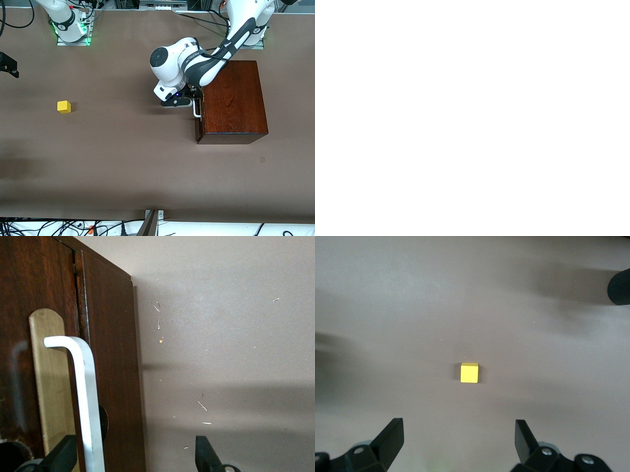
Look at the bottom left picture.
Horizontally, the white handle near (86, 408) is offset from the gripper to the left.
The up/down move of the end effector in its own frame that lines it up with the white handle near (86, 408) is 3 cm up.
